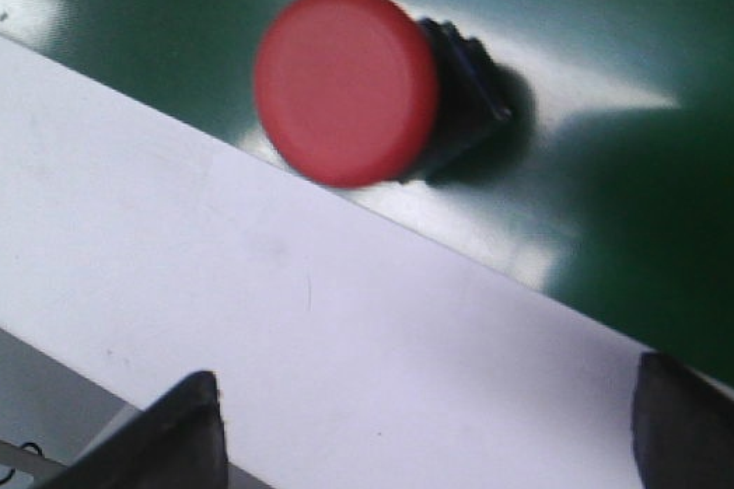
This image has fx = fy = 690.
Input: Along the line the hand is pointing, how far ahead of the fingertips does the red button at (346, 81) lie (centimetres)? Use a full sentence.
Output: Only counting the approach direction, the red button at (346, 81) is forward of the fingertip plane by 3.0 centimetres.
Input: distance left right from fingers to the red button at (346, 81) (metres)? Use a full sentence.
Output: The arm's lateral step to align the jaws with the red button at (346, 81) is 0.017 metres to the left.
